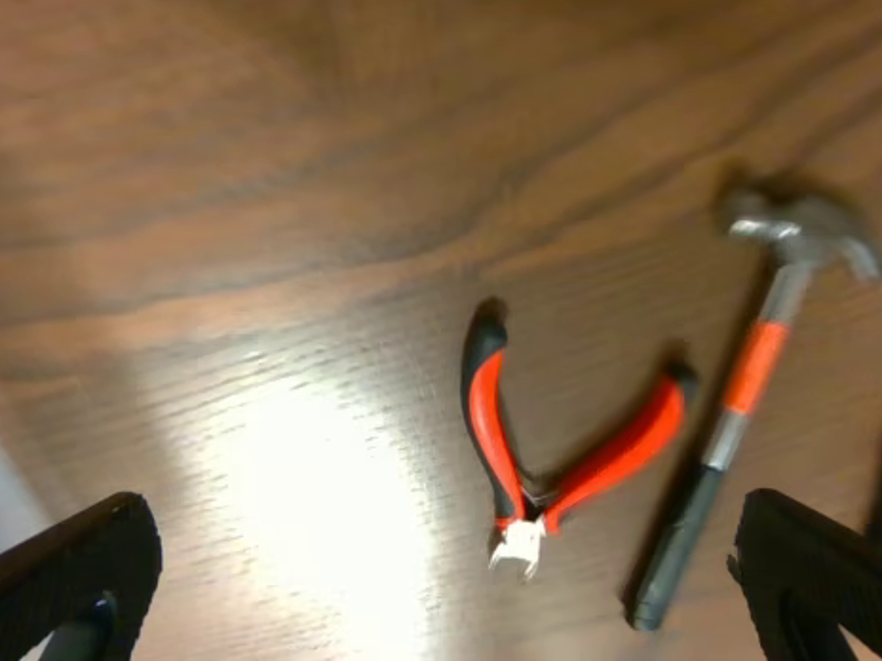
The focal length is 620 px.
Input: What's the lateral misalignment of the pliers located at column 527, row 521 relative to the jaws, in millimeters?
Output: 34 mm right
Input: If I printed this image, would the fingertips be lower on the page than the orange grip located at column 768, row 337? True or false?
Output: True
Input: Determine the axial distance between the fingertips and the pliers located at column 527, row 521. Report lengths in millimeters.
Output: 108 mm
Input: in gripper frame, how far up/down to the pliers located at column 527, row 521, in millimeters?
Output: 96 mm down
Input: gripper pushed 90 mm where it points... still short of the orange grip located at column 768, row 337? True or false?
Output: True
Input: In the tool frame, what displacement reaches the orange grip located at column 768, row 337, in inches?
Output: 4.6 in right; 1.0 in down; 4.8 in forward
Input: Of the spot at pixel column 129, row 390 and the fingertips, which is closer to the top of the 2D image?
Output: The spot at pixel column 129, row 390
